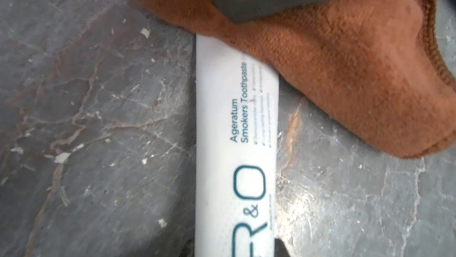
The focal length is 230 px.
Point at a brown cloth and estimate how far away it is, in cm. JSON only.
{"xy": [329, 60], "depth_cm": 10.1}
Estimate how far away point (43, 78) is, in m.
0.10
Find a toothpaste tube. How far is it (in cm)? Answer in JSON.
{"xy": [234, 158], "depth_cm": 8.5}
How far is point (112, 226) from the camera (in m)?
0.09
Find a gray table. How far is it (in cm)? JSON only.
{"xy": [41, 105], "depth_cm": 9.7}
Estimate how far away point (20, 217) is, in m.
0.09
